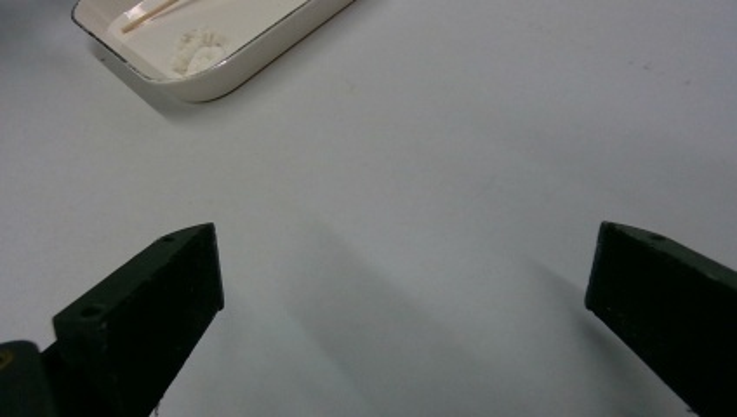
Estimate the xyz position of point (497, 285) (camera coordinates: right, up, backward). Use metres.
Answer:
(0.038, -0.023, -0.110)

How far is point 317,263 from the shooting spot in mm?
124

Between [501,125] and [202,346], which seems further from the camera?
[501,125]

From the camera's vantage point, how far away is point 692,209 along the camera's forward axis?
0.111m

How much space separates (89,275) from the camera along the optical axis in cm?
13.8

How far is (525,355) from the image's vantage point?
9.8 cm

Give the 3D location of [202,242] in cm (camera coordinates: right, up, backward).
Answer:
(-3.6, -0.7, -8.2)

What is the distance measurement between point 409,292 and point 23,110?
0.789 feet

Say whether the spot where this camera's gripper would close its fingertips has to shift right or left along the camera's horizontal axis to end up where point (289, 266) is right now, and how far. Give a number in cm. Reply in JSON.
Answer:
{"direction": "left", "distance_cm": 3.5}

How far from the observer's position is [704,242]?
10.6 cm

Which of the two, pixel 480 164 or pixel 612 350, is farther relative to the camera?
pixel 480 164

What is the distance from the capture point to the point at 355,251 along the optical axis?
124 mm

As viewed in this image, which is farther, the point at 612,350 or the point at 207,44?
the point at 207,44

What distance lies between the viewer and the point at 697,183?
0.379 ft

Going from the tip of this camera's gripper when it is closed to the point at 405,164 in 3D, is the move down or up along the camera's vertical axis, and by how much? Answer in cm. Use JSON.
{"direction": "up", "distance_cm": 2.3}

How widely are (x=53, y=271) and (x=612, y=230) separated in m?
0.183

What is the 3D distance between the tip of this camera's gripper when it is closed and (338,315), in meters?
0.031

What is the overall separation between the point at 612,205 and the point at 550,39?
0.087 meters

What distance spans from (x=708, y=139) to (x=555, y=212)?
0.058 m

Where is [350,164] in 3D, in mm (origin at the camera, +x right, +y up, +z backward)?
(-7, 17, -145)

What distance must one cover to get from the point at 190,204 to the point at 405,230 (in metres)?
0.086

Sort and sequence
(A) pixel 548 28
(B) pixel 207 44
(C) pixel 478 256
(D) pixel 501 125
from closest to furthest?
(C) pixel 478 256 < (D) pixel 501 125 < (A) pixel 548 28 < (B) pixel 207 44

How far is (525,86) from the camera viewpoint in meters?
0.151

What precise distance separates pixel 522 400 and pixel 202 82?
0.557ft

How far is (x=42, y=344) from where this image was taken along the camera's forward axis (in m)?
0.112

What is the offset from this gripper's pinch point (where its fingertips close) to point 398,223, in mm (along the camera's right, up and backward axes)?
(2, 1, -15)

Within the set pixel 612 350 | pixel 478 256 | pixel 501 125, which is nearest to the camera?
pixel 612 350
